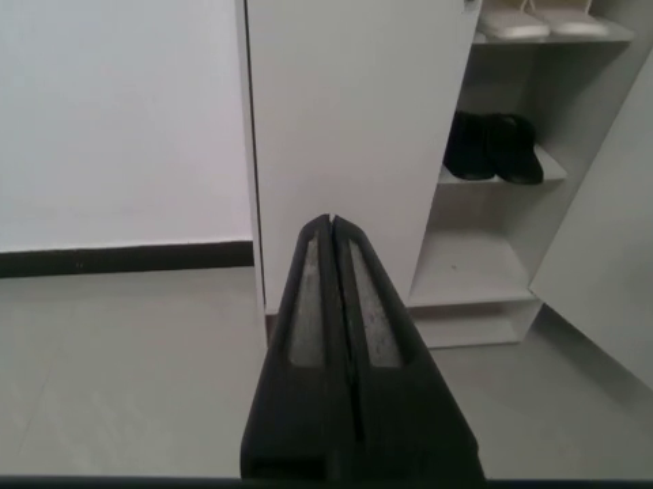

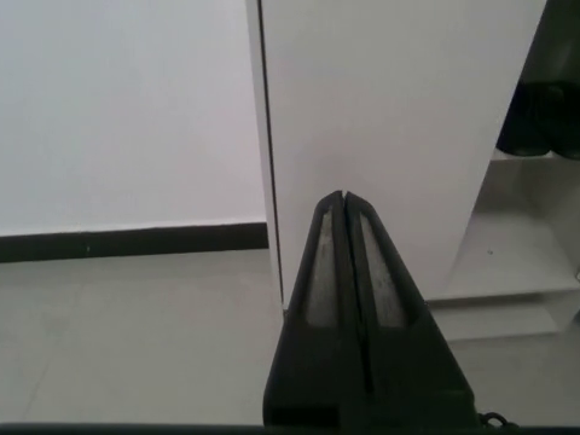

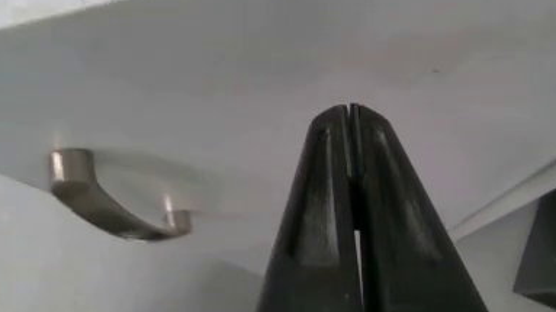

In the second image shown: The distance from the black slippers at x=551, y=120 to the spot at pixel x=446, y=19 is 32.7 centimeters.
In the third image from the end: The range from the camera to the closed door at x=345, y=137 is 56.5 centimeters.
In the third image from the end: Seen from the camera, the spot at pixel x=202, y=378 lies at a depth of 84.5 centimeters.
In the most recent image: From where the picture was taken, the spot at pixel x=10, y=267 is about 99.8 centimeters away.
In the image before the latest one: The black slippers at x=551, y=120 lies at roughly 55.5 centimeters from the camera.
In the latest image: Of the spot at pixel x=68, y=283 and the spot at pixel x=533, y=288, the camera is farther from the spot at pixel x=68, y=283.
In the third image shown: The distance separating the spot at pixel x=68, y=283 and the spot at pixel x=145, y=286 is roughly 15.9 centimeters.
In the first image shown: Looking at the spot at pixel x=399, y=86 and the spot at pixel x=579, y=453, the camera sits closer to the spot at pixel x=399, y=86.
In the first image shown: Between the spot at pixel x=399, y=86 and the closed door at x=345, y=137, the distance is 8.8 centimeters.
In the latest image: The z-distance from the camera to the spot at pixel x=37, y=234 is 100.0 centimeters.
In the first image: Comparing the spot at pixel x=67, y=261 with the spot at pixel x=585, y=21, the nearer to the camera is the spot at pixel x=585, y=21.
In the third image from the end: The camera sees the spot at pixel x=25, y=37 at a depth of 68.6 centimeters.
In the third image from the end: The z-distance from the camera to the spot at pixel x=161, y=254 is 99.6 centimeters.
